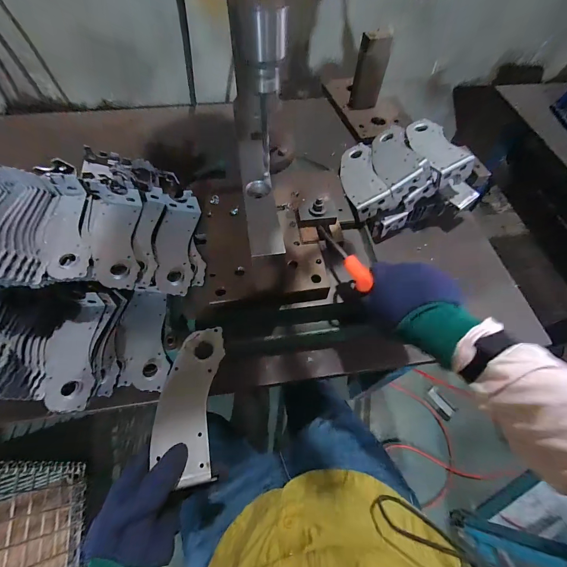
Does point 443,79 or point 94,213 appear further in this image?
point 443,79

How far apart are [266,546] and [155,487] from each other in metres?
0.137

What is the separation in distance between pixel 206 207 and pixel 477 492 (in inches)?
48.19

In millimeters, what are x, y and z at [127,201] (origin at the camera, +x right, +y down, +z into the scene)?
(-265, -139, 494)

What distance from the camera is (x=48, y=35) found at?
0.967m

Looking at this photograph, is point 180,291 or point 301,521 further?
point 180,291

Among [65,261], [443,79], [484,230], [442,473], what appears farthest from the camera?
[484,230]

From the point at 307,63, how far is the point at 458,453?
1.552 m

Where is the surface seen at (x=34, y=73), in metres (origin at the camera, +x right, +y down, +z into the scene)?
(-0.823, -0.692, 0.982)

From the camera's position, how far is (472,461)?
96.5 cm

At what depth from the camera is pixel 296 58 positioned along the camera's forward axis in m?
1.114

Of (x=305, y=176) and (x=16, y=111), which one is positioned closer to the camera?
(x=305, y=176)

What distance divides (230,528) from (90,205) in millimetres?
538

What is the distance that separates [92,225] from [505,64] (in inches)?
62.17

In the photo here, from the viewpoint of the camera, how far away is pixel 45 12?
3.040 ft

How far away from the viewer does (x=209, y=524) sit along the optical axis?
427 mm

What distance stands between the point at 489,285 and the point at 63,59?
4.788 ft

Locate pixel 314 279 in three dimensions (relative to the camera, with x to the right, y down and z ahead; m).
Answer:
(0.047, -0.005, 0.424)

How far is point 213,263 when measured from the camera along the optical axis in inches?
17.69

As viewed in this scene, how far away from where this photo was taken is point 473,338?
27.6 cm

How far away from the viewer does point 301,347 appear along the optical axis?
46.7 cm

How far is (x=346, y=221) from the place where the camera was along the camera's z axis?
1.723ft

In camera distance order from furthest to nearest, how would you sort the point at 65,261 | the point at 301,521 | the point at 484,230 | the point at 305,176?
the point at 484,230 > the point at 305,176 > the point at 65,261 > the point at 301,521
